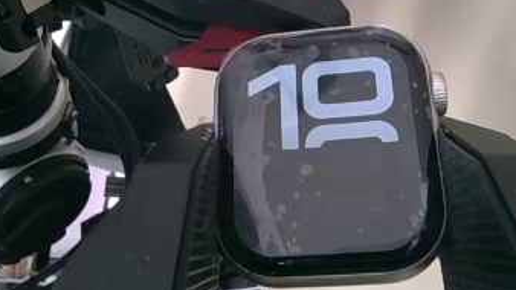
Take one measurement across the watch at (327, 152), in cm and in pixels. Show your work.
Actual size ≈ 4.0 cm
Edges: (321, 30), (334, 284)
Size in pixels = √((334 - 321)² + (284 - 30)²) = 254 px
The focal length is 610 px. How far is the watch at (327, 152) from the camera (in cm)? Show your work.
Depth = focal length · actual size / size in pixels = 610 · 4.0 / 254 = 9.6 cm
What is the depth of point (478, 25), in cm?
16.6
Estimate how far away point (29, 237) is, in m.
0.306
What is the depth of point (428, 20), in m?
0.187
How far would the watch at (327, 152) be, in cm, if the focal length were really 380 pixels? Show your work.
Depth = focal length · actual size / size in pixels = 380 · 4.0 / 254 = 6.0 cm
